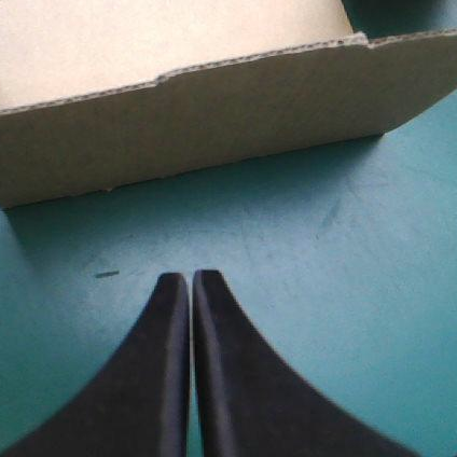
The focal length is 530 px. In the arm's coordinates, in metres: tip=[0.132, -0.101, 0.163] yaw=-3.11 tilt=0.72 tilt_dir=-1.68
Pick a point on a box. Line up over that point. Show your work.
Box: pixel (169, 101)
Spot straight below the gripper: (160, 334)
Error right in the image ≈ -0.003 m
Error up in the image ≈ 0.062 m
Image right, in the arm's axes = (cos(yaw), sin(yaw)) = (cos(-3.11), sin(-3.11)) = (-1.000, -0.032)
Image up, in the arm's axes = (-sin(yaw), cos(yaw)) = (0.032, -1.000)
Move = error right * image right + error up * image up = -0.003 * (-1.000, -0.032) + 0.062 * (0.032, -1.000) = (0.005, -0.062) m
Target = tip + move = (0.132, -0.101) + (0.005, -0.062) = (0.137, -0.163) m
Distance to move = sqrt(0.005^2 + (-0.062)^2) = 0.062 m
Lined up to begin with (within 0.02 m)? 0.062 >= 0.02, so no
